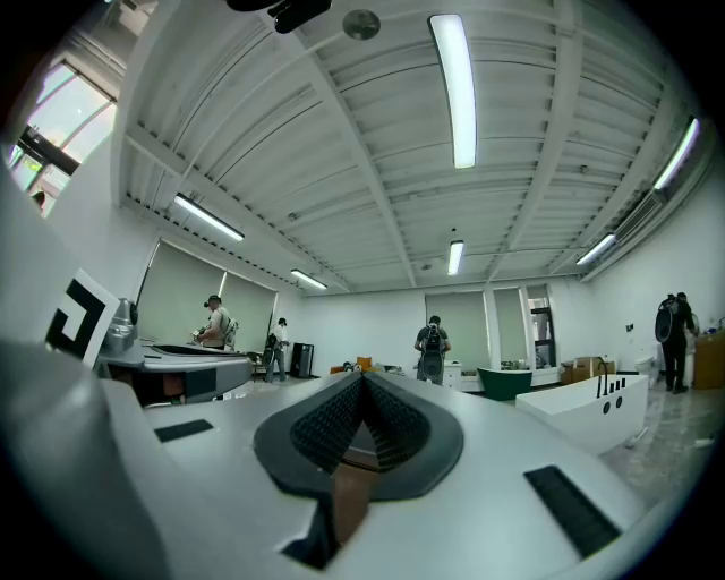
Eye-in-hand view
the spot at (x=222, y=199) depth value = 1.80 m
the spot at (x=441, y=283) depth value = 4.16 m
the spot at (x=259, y=267) depth value = 4.23 m
the spot at (x=238, y=254) depth value = 3.53 m
the spot at (x=478, y=254) depth value = 2.74 m
the spot at (x=212, y=241) depth value = 2.98 m
the spot at (x=224, y=257) observed depth = 3.45 m
the spot at (x=259, y=267) to the spot at (x=224, y=257) dist = 0.97 m
